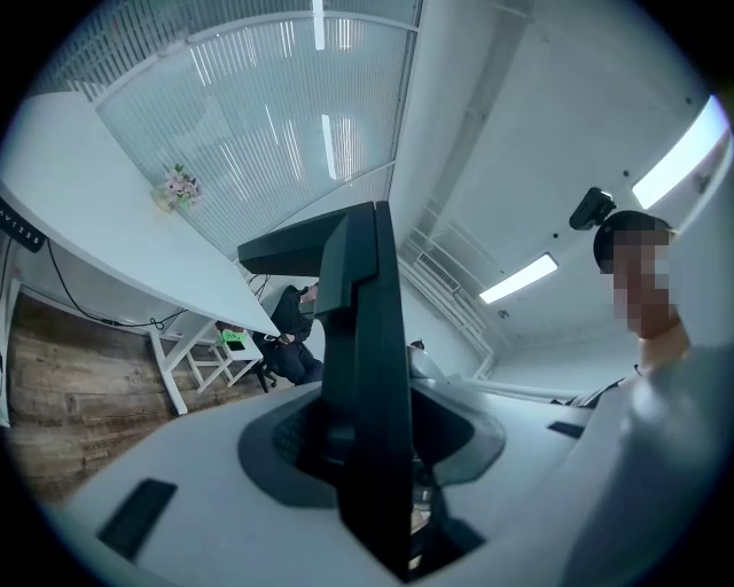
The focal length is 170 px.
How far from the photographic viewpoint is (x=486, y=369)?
2.62 meters

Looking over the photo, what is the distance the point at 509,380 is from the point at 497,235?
228.0 centimetres

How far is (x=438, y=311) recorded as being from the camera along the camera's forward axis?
323.4 cm

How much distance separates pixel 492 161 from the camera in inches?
54.22

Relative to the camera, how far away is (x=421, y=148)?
1.37 m

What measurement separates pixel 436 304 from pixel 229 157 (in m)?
3.23

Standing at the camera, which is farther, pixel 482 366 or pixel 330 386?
pixel 482 366

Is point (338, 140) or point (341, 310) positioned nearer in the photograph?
point (341, 310)

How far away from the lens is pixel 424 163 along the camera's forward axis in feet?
5.31

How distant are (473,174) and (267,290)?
8.473 ft

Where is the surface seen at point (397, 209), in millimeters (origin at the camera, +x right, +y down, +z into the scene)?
(380, -1090, 2050)

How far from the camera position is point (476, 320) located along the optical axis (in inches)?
109.01

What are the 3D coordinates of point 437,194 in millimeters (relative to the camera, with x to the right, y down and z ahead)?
(1087, -1563, 2356)

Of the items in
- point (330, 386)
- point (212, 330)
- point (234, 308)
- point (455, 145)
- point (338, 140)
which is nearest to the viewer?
point (330, 386)

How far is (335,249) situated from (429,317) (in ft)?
10.93

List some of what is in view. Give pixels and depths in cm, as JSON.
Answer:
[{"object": "telephone", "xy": [367, 321], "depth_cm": 8.6}]

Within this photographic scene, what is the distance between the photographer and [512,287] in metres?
1.67

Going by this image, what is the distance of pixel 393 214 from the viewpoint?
2.10 metres
